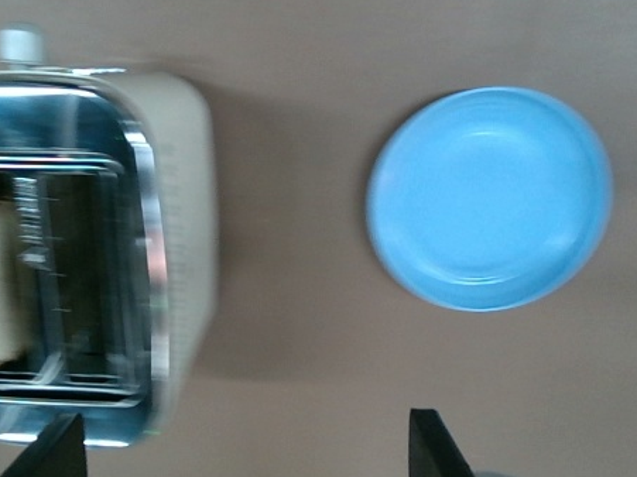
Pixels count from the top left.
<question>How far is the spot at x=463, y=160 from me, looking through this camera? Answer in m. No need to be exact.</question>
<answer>roughly 0.48 m</answer>
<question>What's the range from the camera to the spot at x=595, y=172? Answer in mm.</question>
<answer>roughly 471 mm</answer>
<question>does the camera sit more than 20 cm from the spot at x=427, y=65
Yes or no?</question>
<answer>yes</answer>
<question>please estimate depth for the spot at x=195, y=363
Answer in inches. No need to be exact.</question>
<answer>roughly 22 in</answer>
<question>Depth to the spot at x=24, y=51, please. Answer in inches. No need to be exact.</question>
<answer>roughly 13 in</answer>
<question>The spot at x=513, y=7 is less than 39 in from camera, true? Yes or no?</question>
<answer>yes</answer>
